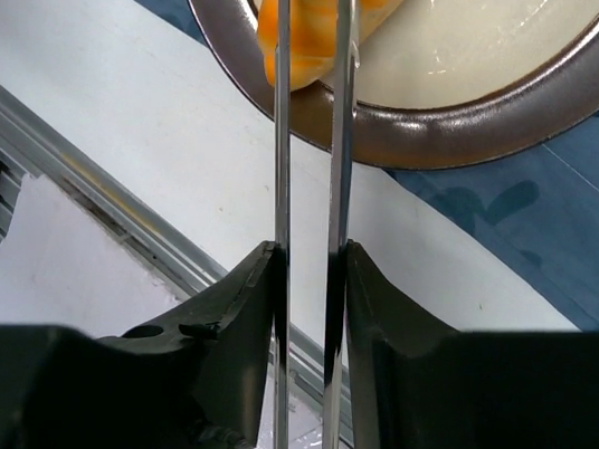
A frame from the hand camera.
Input: Check the distance from my fingertips to the plate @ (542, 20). Answer in cm. Reply in plain English.
Output: The plate sits 13.1cm from the gripper's fingertips.
